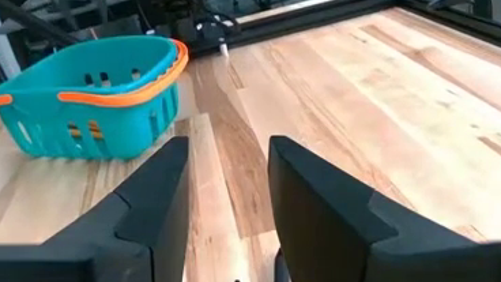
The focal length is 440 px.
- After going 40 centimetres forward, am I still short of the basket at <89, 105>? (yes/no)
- no
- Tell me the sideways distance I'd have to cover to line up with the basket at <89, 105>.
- left: 11.5 centimetres
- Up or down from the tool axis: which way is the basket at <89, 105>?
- down
